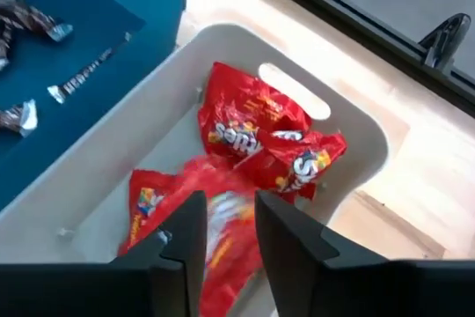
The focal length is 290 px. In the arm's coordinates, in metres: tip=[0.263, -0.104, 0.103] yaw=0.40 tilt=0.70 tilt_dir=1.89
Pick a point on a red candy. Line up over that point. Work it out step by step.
Red candy: pixel (221, 224)
Where the gripper would land: (218, 226)
Error right in the image ≈ 0.002 m
Error up in the image ≈ 0.001 m
Image right, in the arm's axes = (cos(yaw), sin(yaw)) = (cos(0.40), sin(0.40)) = (0.921, 0.389)
Image up, in the arm's axes = (-sin(yaw), cos(yaw)) = (-0.389, 0.921)
Move = error right × image right + error up × image up = 0.002 × (0.921, 0.389) + 0.001 × (-0.389, 0.921) = (0.001, 0.002) m
Target = tip + move = (0.263, -0.104) + (0.001, 0.002) = (0.264, -0.102) m
Distance to move = √(0.001² + 0.002²) = 0.002 m
Lined up already (within 0.02 m)? 0.002 < 0.02, so yes
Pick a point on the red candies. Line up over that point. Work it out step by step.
Red candies: pixel (269, 145)
Where the gripper would land: (218, 226)
Error right in the image ≈ 0.028 m
Error up in the image ≈ 0.043 m
Image right, in the arm's axes = (cos(yaw), sin(yaw)) = (cos(0.40), sin(0.40)) = (0.921, 0.389)
Image up, in the arm's axes = (-sin(yaw), cos(yaw)) = (-0.389, 0.921)
Move = error right × image right + error up × image up = 0.028 × (0.921, 0.389) + 0.043 × (-0.389, 0.921) = (0.009, 0.050) m
Target = tip + move = (0.263, -0.104) + (0.009, 0.050) = (0.272, -0.054) m
Distance to move = √(0.009² + 0.050²) = 0.051 m
Lined up already (within 0.02 m)? 0.051 ≥ 0.02, so no
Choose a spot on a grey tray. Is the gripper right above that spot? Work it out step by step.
Grey tray: pixel (353, 132)
Where the gripper would land: (218, 226)
Error right in the image ≈ 0.083 m
Error up in the image ≈ 0.055 m
Image right, in the arm's axes = (cos(yaw), sin(yaw)) = (cos(0.40), sin(0.40)) = (0.921, 0.389)
Image up, in the arm's axes = (-sin(yaw), cos(yaw)) = (-0.389, 0.921)
Move = error right × image right + error up × image up = 0.083 × (0.921, 0.389) + 0.055 × (-0.389, 0.921) = (0.055, 0.083) m
Target = tip + move = (0.263, -0.104) + (0.055, 0.083) = (0.318, -0.021) m
Distance to move = √(0.055² + 0.083²) = 0.100 m
Lined up (within 0.02 m)? 0.100 ≥ 0.02, so no
